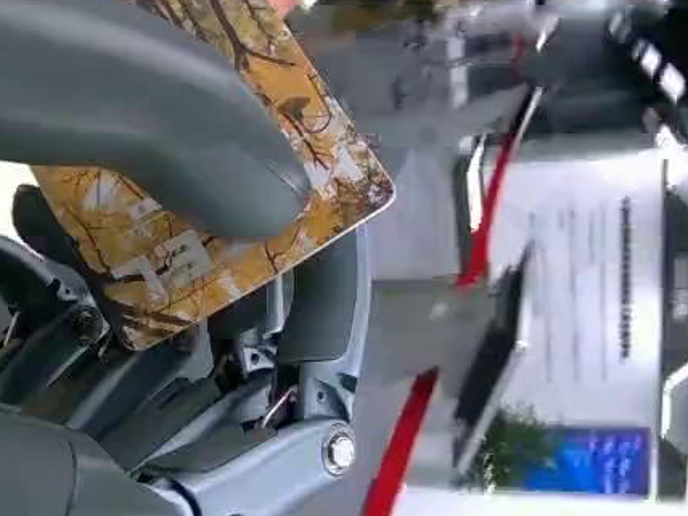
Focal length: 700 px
Q1. Is the surface at (x=399, y=370) at less than 1 m from the camera? (Y/N)
A1. N

Q2. Tell me the distance from the viewpoint to the surface at (x=442, y=16).
A2. 1.94 m

Q3. camera to the surface at (x=590, y=192) distance pls
A3. 6.53 m

Q4. Tell me if the surface at (x=409, y=261) is beyond 10 m from the camera. (Y/N)
A4. N

Q5. What's the distance to the surface at (x=606, y=209) from the camera position?
A5. 6.52 m

Q6. Estimate, in the real 3D scene, the distance from the surface at (x=409, y=261) to the surface at (x=399, y=370).
A6. 3.62 m

